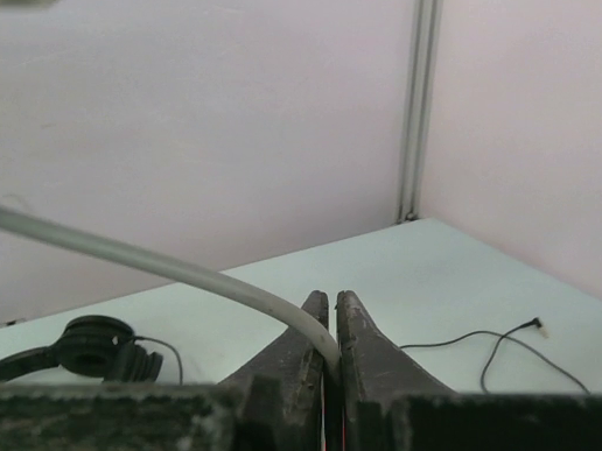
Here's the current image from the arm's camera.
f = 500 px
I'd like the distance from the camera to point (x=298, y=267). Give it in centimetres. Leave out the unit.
70.9
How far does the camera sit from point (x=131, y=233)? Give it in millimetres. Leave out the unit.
699
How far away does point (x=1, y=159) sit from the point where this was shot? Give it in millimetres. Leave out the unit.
592
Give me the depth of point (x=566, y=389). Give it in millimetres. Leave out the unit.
479
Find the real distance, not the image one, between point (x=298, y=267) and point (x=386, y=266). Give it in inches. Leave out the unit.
5.0
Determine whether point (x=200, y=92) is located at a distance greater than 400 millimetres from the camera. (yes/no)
yes
